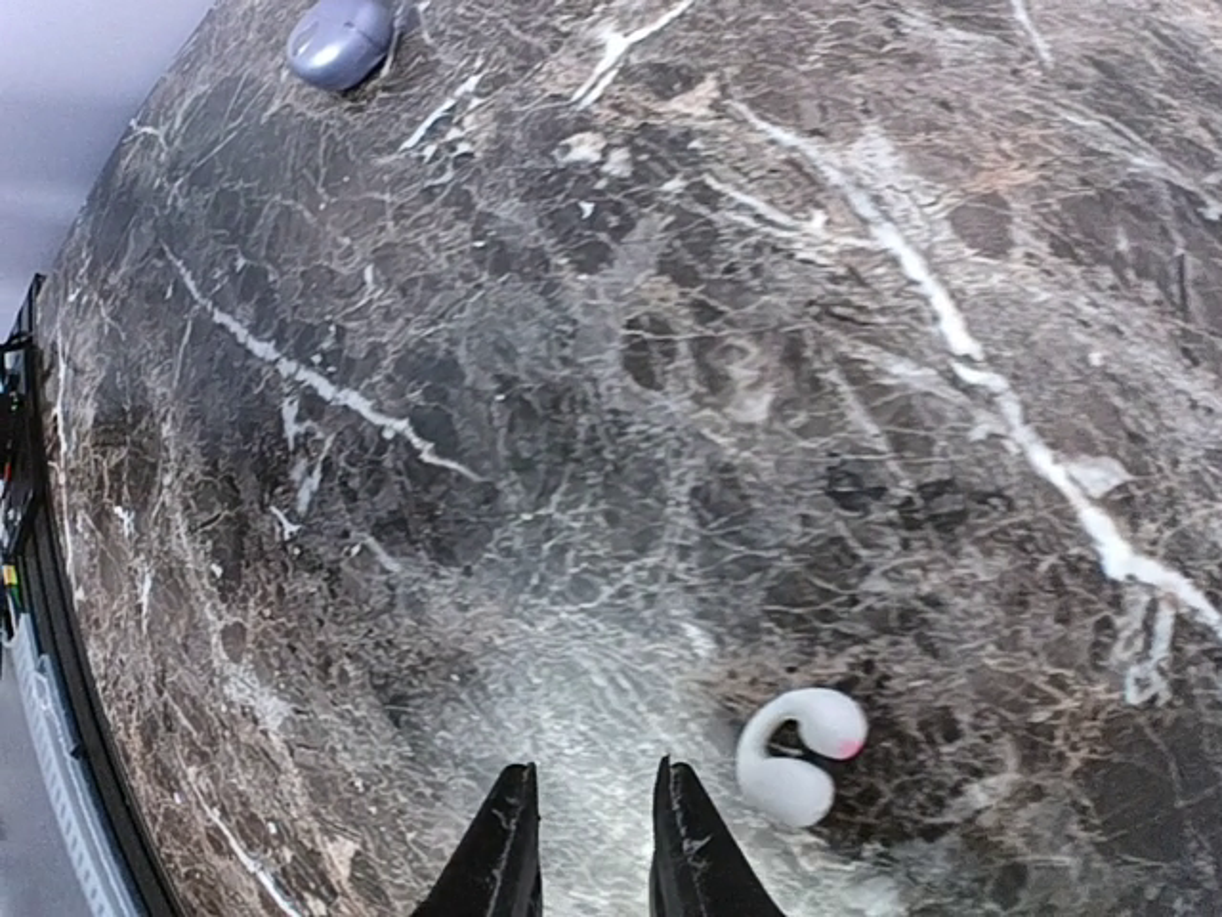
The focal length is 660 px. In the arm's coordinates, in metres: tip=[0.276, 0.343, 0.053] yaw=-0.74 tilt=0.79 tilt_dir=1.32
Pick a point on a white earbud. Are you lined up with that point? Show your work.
White earbud: pixel (787, 788)
Spot straight below the gripper: (680, 744)
Error right in the picture ≈ 0.023 m
Error up in the picture ≈ -0.009 m
Picture right, in the arm's axes = (cos(yaw), sin(yaw)) = (cos(-0.74), sin(-0.74)) = (0.738, -0.674)
Picture up, in the arm's axes = (-sin(yaw), cos(yaw)) = (0.674, 0.738)
Move = error right · picture right + error up · picture up = 0.023 · (0.738, -0.674) + (-0.009) · (0.674, 0.738) = (0.011, -0.022) m
New position = tip + move = (0.276, 0.343) + (0.011, -0.022) = (0.287, 0.321) m
Distance to move = √(0.011² + (-0.022)²) = 0.025 m
Lined up (within 0.02 m)? 0.025 ≥ 0.02, so no
